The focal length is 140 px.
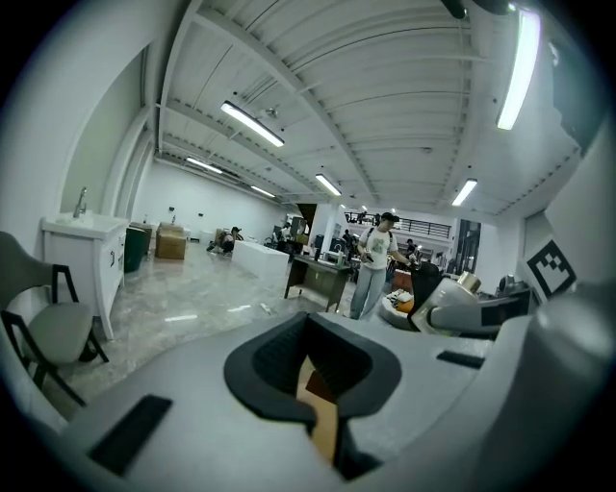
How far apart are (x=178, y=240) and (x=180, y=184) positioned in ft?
9.09

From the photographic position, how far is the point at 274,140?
7.031ft

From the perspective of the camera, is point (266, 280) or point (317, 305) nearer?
point (317, 305)

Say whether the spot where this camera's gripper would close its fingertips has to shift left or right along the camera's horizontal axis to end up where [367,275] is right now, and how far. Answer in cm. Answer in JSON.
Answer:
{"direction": "right", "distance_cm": 78.8}

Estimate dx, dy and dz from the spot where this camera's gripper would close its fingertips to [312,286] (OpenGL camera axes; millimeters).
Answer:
(87, -721, -2389)

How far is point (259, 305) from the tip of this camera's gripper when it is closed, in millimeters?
2022

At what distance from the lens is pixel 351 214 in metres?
5.17

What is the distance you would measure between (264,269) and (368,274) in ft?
6.77

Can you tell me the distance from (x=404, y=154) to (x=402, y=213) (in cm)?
306.5

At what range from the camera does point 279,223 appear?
529.3 cm

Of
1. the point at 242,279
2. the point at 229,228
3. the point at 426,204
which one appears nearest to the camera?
the point at 242,279

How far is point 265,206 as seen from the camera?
212.79 inches

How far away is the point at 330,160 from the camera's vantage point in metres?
3.06

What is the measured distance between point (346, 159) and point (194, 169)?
4712 millimetres

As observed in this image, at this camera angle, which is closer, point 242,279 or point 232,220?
point 242,279

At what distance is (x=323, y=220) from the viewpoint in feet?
16.59

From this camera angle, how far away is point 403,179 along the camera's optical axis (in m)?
2.89

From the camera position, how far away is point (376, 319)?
2.14 metres

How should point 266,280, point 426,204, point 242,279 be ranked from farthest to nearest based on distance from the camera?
point 426,204, point 266,280, point 242,279

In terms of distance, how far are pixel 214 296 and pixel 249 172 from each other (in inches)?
165.89

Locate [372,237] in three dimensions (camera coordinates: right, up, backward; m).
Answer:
(0.851, 0.069, -1.778)

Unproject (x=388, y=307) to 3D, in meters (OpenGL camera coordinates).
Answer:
(1.411, -1.130, -2.207)

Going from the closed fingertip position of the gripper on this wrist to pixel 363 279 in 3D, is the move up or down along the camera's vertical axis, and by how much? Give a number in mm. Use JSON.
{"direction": "down", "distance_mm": 431}

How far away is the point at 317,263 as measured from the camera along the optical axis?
2.04m

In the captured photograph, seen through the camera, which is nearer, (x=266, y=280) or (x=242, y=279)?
(x=242, y=279)

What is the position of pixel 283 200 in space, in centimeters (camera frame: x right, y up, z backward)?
(-84.7, 155.0, -509.0)

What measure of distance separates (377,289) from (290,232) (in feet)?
12.08
